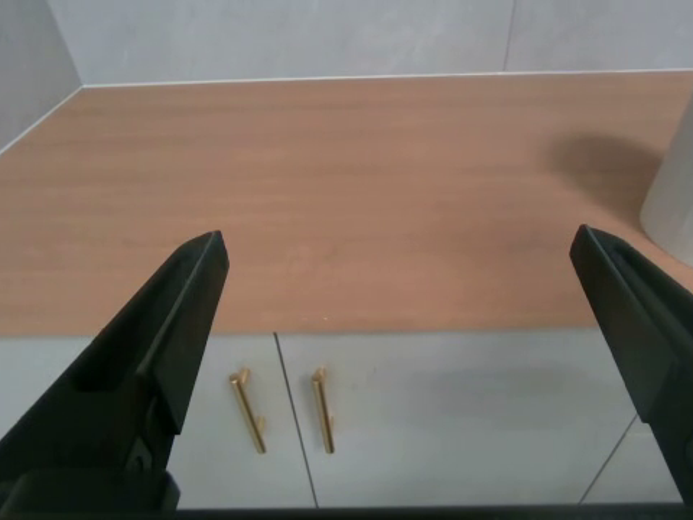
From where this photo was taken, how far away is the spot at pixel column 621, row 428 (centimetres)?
55.6 cm
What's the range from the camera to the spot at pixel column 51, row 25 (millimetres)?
798 mm
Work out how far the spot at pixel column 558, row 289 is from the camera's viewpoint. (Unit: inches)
16.5 in
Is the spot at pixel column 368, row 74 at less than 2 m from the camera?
yes
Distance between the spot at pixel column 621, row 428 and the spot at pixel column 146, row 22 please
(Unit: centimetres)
94.0 cm
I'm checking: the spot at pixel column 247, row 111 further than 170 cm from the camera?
no
